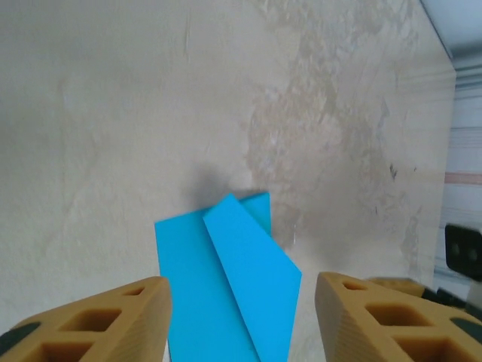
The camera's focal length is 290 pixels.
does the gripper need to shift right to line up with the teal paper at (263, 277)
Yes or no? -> Yes
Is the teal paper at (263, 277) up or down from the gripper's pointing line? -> Down
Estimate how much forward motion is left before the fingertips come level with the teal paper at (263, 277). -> 3.4 inches
